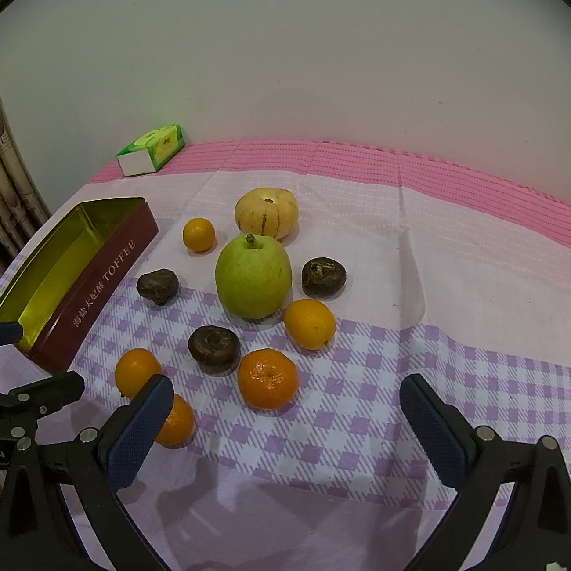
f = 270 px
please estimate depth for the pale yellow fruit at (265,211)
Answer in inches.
9.8 inches
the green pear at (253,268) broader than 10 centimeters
nope
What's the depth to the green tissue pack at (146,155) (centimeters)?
42.3 centimeters
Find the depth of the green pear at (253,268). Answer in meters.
0.187 meters
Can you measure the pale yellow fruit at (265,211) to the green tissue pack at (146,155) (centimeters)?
36.5 centimeters
